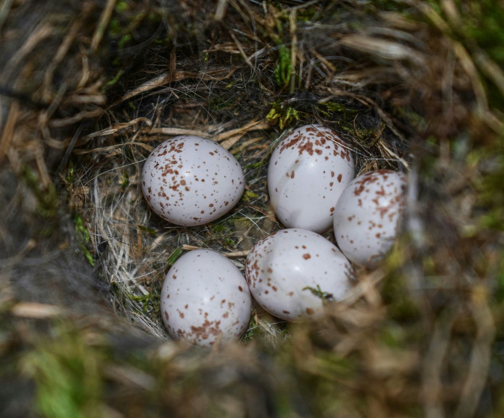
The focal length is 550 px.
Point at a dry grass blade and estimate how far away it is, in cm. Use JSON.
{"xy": [178, 78], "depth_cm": 8.4}
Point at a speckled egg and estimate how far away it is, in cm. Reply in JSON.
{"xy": [309, 177], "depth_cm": 7.8}
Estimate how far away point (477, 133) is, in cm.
6.4
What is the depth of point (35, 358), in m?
0.059
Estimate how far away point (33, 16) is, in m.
0.068
